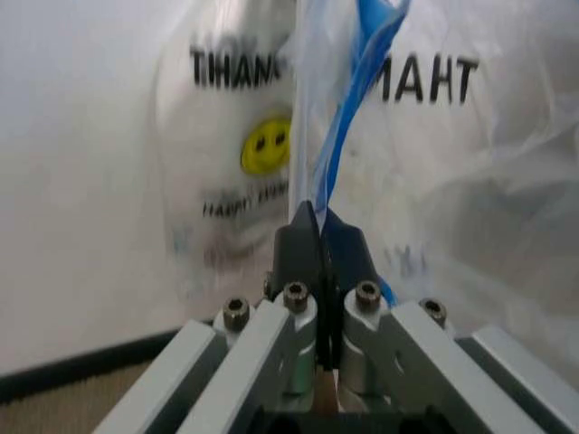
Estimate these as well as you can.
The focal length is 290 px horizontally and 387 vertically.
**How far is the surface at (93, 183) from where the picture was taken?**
About 394mm.

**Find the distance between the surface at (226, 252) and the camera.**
About 462mm.

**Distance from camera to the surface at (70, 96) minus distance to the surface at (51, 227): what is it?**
About -61mm.

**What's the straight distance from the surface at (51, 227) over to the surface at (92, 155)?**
About 105mm.

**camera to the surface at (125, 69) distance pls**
About 348mm.

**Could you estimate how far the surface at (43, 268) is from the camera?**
About 424mm.

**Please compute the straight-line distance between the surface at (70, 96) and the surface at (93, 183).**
About 91mm.

